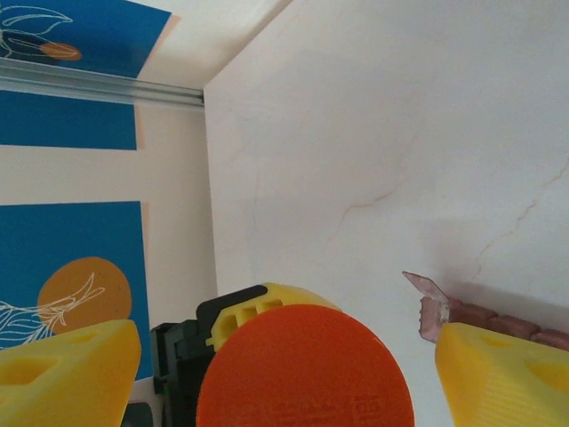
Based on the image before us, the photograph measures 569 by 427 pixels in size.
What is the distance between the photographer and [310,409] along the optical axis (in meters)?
0.07

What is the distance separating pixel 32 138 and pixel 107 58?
20.3 centimetres

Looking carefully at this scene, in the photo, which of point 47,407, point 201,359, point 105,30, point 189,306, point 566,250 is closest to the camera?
point 47,407

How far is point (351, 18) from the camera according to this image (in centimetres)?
38.7

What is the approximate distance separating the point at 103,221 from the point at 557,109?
28.20 inches

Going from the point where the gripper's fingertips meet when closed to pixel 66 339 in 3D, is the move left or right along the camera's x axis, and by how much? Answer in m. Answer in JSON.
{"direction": "left", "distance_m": 0.050}

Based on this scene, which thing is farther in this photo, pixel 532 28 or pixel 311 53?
pixel 311 53

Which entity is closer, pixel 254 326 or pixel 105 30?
pixel 254 326

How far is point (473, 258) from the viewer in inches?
11.29

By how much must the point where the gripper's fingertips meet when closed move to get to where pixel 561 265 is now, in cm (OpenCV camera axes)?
(18.9, 0.2, 14.2)

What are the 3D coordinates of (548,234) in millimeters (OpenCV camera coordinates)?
(187, 15, 242)

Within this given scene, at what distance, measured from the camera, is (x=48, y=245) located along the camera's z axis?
63.9 centimetres

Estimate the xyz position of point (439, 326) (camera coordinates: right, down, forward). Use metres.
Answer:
(0.132, 0.095, 0.293)

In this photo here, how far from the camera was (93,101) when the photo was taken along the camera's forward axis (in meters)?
0.70

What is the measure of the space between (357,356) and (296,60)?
1.532 feet

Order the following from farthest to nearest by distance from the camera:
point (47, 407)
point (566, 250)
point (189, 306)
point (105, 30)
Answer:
point (189, 306) > point (105, 30) > point (566, 250) > point (47, 407)

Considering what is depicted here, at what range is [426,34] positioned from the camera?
1.025 ft

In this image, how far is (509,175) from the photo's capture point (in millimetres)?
261

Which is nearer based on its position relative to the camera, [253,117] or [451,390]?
[451,390]

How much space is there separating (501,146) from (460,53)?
3.41 inches

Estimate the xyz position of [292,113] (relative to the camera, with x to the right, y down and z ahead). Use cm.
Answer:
(1.3, -14.0, 48.8)

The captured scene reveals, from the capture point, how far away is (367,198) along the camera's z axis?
38.0cm

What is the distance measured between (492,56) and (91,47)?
0.60 metres

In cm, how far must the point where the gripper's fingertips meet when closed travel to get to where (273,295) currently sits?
7.9

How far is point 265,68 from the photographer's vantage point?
0.54 m

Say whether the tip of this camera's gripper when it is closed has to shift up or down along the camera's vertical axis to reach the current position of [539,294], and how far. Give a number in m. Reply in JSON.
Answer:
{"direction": "down", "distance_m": 0.025}

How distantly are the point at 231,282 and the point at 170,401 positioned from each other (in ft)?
1.68
